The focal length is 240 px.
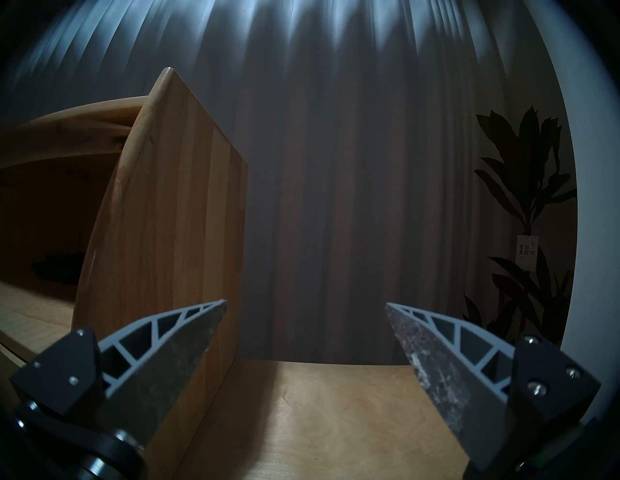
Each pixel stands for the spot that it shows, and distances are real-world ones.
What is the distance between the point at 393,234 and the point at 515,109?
1012 mm

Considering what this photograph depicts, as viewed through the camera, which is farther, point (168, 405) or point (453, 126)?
point (453, 126)

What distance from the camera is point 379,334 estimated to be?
985mm

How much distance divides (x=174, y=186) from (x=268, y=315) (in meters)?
0.862

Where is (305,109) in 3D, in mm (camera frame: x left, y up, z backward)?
(3, 564, -997)

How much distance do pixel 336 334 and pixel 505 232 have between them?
92.8 centimetres

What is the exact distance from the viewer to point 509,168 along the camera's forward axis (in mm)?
730

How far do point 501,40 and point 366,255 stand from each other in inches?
61.08

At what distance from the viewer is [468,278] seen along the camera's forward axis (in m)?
0.995

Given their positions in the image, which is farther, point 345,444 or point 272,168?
point 272,168

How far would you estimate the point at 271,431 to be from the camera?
0.901 feet

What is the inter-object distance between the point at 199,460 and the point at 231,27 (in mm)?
1555

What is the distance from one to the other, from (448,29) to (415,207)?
1021 millimetres

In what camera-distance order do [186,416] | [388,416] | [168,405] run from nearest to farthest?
1. [168,405]
2. [186,416]
3. [388,416]

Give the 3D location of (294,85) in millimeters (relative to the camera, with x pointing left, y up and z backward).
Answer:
(52, 685, -1005)

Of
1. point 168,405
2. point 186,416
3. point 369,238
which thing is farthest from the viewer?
point 369,238

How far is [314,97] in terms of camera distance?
1.001 m

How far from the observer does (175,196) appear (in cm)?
20.1

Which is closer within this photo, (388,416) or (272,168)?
(388,416)

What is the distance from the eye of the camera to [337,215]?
3.227 ft

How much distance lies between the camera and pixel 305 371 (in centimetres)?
42.2

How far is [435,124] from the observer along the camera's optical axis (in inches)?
39.16

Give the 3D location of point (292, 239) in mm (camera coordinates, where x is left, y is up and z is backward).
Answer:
(59, -6, -983)
